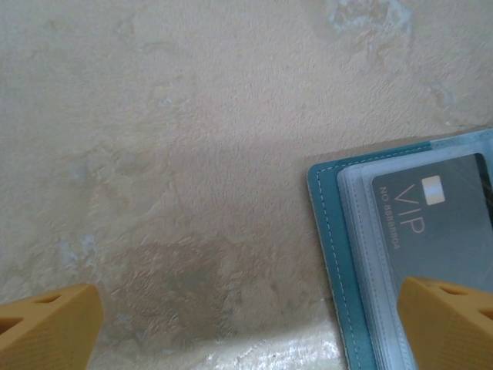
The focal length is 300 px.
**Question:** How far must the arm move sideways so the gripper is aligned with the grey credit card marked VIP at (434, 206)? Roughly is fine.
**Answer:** 0.08 m right, approximately.

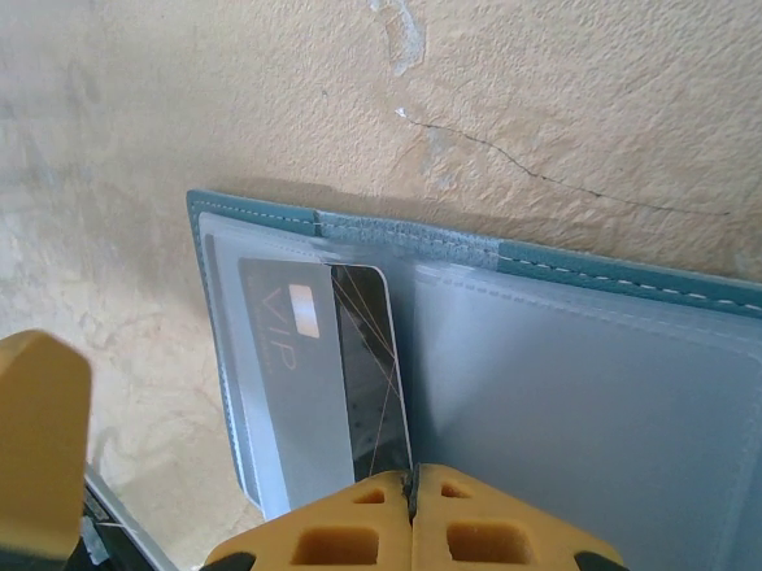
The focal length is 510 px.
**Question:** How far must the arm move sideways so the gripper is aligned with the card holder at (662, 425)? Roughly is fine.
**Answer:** 0.04 m right, approximately.

